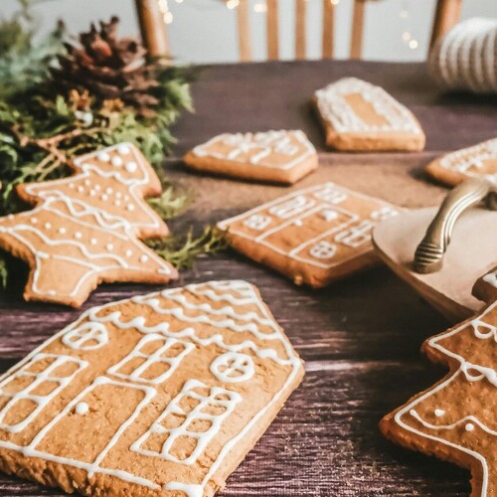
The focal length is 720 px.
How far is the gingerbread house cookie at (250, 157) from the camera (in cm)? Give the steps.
Edge pixels: (182, 157), (318, 157)
True size ≈ 7.6 cm
Apparent size = 318 − 182 = 136 px
Distance = focal length × true size ÷ apparent size = 720 × 7.6 ÷ 136 = 40.2 cm
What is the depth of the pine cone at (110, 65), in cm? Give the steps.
Edge pixels: (51, 81), (155, 81)
True size ≈ 5.8 cm
Apparent size = 155 − 51 = 104 px
Distance = focal length × true size ÷ apparent size = 720 × 5.8 ÷ 104 = 40.2 cm
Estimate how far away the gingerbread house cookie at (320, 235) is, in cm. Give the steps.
Edge pixels: (217, 227), (399, 210)
True size ≈ 8.5 cm
Apparent size = √((399 − 217)² + (227 − 210)²) = 183 px
Distance = focal length × true size ÷ apparent size = 720 × 8.5 ÷ 183 = 33.4 cm
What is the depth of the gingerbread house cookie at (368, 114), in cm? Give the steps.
Edge pixels: (314, 93), (424, 145)
True size ≈ 7.6 cm
Apparent size = √((424 − 314)² + (145 − 93)²) = 122 px
Distance = focal length × true size ÷ apparent size = 720 × 7.6 ÷ 122 = 44.9 cm
